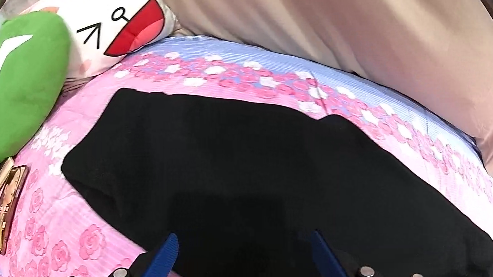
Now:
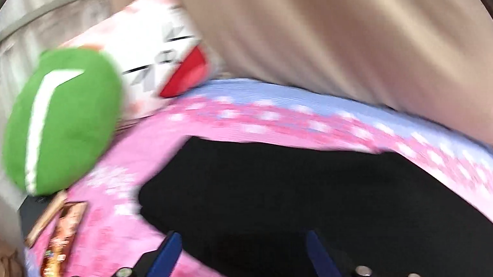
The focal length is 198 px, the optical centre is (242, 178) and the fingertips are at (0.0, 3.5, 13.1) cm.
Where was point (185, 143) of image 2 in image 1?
[114, 95]
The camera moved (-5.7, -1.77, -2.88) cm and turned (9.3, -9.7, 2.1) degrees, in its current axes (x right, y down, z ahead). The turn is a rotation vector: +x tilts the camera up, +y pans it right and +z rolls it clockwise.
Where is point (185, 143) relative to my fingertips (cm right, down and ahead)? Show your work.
Match in image 1: (114, 95)
Lens distortion: too large to triangulate
Depth by eye ≈ 30.3 cm
Right of the camera ≈ -9.2 cm
Down from the camera ≈ -5.6 cm
Offset = (right, down, depth) - fingertips = (-9.2, -5.6, 30.3) - (0.0, 3.5, 13.1) = (-9.2, -9.1, 17.2) cm
Between the fingers? no
